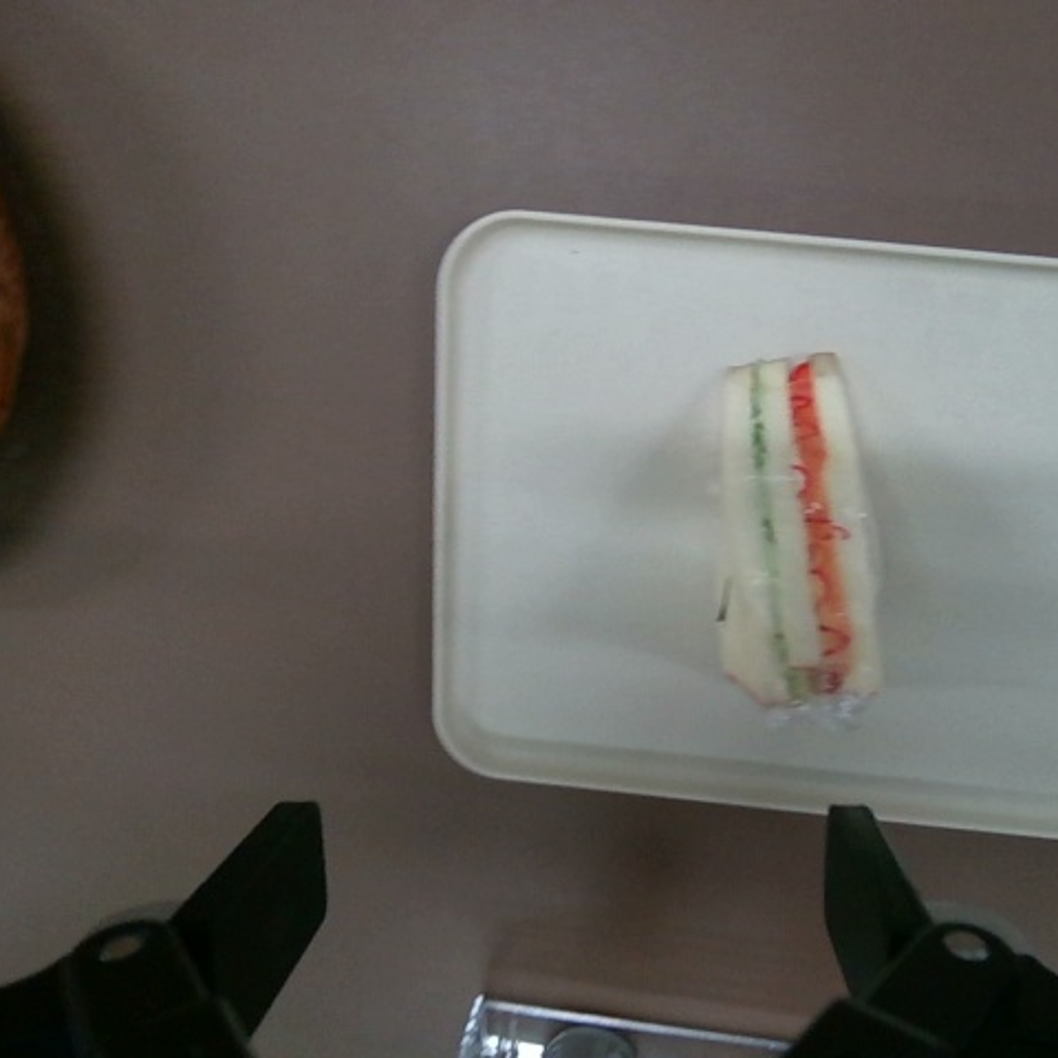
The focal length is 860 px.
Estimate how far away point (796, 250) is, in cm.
34.8
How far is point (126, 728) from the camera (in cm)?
44.5
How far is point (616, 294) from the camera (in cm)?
35.9
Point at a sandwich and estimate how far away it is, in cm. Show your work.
Position in the image: (796, 538)
Edges: (721, 531), (871, 531)
Apparent size = 871 - 721 = 150 px
True size ~ 5.5 cm
Distance = focal length * true size / apparent size = 860 * 5.5 / 150 = 31.5 cm
